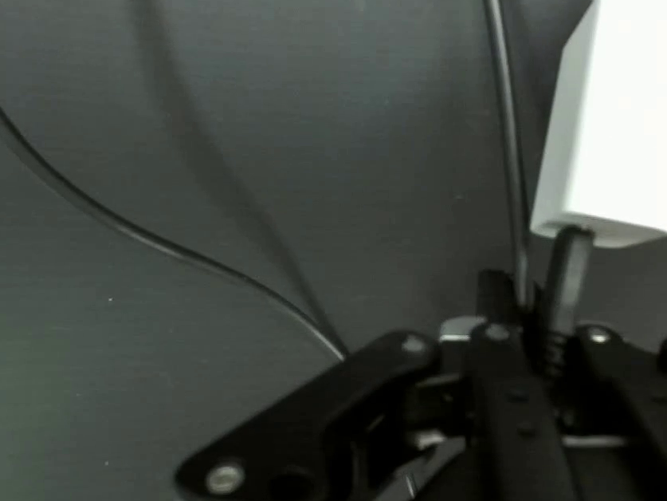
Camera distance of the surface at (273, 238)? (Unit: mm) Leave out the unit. 238
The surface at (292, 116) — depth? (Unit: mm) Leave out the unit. 210
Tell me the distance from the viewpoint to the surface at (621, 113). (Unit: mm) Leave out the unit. 124
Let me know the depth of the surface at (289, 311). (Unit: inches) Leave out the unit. 10.0
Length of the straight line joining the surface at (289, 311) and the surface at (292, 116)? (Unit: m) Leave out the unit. 0.085
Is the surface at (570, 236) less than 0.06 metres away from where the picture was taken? no
